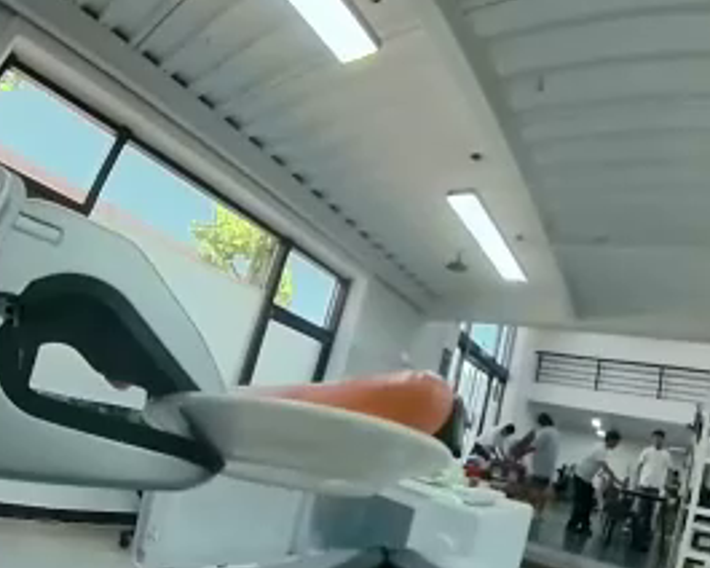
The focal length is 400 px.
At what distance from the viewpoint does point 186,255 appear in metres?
2.895

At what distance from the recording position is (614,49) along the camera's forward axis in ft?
4.671

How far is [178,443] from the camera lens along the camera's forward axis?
12.8cm

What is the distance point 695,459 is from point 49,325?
3.925m

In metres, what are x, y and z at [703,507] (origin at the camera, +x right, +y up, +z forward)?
(2.802, -1.707, 2.258)

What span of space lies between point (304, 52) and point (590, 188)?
180.6 centimetres

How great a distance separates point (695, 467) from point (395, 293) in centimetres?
317.3

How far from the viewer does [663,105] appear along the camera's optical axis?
60.90 inches

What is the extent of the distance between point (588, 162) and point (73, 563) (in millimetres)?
3680

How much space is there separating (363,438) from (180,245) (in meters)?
3.050

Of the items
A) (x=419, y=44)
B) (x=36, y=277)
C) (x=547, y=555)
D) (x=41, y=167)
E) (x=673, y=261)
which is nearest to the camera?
(x=36, y=277)

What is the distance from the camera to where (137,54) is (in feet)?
7.343

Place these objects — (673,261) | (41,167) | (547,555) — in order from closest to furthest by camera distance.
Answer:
(41,167), (673,261), (547,555)

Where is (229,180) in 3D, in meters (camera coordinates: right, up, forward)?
(-0.881, 0.733, 2.820)

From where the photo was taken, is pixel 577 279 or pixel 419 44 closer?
pixel 419 44

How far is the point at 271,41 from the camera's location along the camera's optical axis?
2006 mm

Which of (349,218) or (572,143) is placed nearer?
(572,143)

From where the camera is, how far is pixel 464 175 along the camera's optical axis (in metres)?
2.585

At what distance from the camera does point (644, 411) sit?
3.670 m

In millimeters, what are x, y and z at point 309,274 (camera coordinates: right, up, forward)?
(-417, 89, 3722)

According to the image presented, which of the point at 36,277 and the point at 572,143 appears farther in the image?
the point at 572,143

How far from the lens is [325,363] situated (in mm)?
3808

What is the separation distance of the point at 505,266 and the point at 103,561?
3.239 metres
